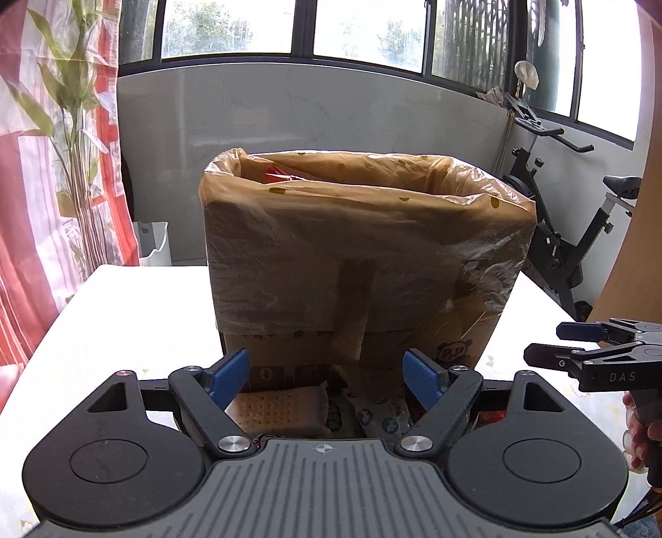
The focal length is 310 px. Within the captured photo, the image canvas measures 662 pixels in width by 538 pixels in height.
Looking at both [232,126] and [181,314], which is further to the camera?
[232,126]

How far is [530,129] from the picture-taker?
3.560 ft

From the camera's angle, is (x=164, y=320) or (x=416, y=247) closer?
(x=416, y=247)

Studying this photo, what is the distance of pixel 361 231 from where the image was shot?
22.1cm

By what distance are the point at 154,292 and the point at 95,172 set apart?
35.7 centimetres

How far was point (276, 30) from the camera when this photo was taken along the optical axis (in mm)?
1183

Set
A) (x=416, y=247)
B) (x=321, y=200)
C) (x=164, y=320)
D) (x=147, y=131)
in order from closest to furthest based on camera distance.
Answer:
(x=321, y=200)
(x=416, y=247)
(x=164, y=320)
(x=147, y=131)

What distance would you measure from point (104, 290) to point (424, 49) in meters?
1.95

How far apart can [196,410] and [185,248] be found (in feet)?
5.38

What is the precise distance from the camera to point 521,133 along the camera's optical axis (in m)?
1.49

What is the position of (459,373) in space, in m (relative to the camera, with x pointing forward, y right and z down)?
(0.098, 0.047, 0.033)

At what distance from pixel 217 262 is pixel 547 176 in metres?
1.97

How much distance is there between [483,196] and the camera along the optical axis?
9.08 inches

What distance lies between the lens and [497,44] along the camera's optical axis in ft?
4.85

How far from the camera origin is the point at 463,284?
0.27m

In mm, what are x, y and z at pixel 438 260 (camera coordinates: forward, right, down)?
(248, 94, -17)

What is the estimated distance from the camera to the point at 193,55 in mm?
1136

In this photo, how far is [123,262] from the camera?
2.223ft

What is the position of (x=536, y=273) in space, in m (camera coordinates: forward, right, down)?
(1.519, 1.233, -0.037)

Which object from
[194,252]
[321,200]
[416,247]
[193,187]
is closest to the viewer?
[321,200]

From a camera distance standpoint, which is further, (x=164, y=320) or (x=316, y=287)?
(x=164, y=320)

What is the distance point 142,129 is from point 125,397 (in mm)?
1521

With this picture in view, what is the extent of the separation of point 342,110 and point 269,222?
56.41 inches
